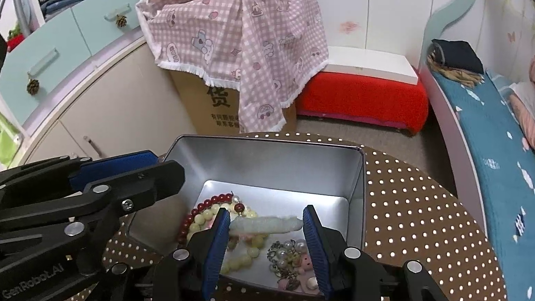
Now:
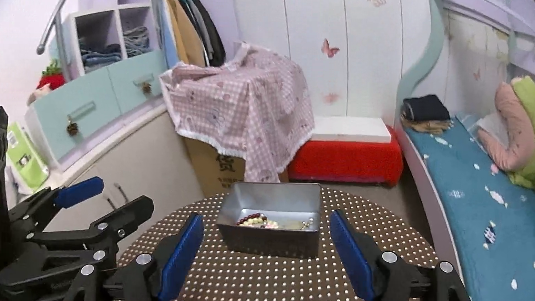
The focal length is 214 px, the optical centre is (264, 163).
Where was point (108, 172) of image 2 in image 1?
[76, 124]
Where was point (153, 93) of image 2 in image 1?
[130, 26]
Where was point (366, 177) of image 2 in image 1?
[385, 120]
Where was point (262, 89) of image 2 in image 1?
[261, 5]
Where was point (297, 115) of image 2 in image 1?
[307, 41]
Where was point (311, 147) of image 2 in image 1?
[324, 79]
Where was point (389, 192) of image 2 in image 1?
[409, 140]
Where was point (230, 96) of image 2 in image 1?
[218, 13]
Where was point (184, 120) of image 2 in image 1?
[166, 50]
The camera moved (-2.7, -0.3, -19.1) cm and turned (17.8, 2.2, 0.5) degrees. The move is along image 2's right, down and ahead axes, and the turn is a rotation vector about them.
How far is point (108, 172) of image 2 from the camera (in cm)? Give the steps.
In image 1: (76, 124)
Lens distortion: too large to triangulate
Estimated depth ≈ 64.9 cm
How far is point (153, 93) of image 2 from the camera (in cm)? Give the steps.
In image 1: (130, 26)
Lens distortion: too large to triangulate
Estimated depth ≈ 94.4 cm
